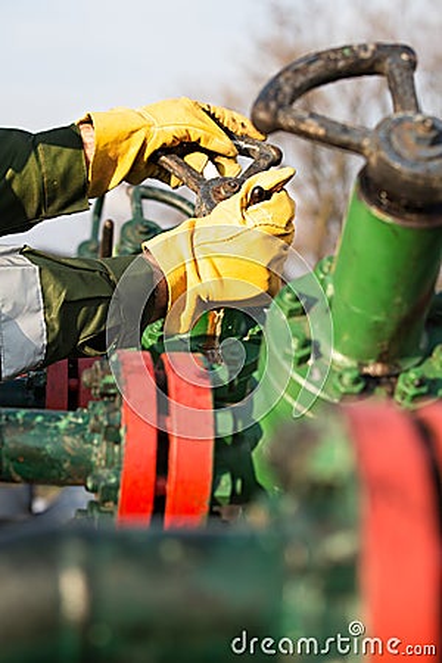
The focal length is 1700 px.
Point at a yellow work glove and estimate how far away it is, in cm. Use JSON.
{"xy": [158, 133], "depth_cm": 207.9}
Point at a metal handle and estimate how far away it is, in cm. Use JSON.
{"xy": [332, 71], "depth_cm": 141.4}
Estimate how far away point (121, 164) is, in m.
2.091
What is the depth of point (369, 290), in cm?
141.4
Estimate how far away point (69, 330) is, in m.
1.845
